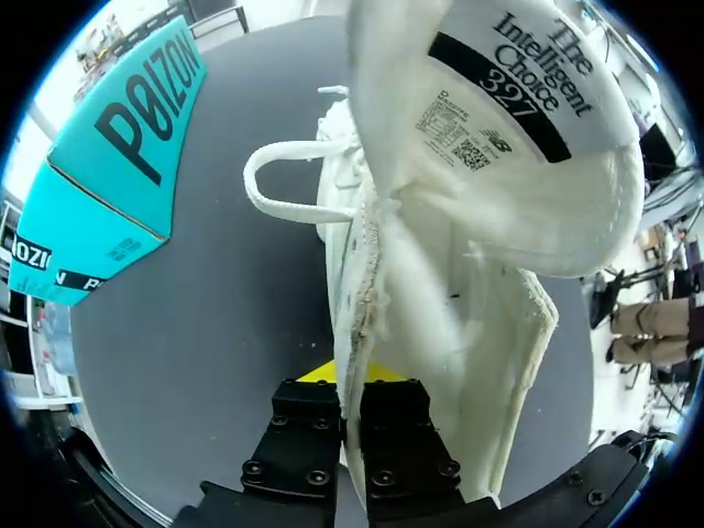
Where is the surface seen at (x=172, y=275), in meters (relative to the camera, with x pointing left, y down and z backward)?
(0.162, 0.005, -0.163)

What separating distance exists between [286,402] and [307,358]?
0.258 ft

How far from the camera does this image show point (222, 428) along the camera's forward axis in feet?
0.44

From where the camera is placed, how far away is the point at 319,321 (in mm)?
157

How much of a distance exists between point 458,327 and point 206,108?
0.39 metres

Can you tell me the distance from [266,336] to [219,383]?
0.197 feet

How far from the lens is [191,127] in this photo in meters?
0.21

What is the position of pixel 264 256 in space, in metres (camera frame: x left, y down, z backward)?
(0.067, -0.010, -0.167)

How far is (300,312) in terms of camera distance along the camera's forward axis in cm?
15.8

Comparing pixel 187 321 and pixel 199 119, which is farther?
pixel 199 119

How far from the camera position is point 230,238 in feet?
0.56

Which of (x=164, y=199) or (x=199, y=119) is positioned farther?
(x=199, y=119)

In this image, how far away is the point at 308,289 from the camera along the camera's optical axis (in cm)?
16.2

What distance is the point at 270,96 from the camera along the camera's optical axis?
21.5 centimetres

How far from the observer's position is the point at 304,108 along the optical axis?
20.7 cm

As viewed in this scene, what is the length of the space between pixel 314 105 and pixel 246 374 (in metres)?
0.27

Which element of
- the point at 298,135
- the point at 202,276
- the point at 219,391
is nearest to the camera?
the point at 219,391
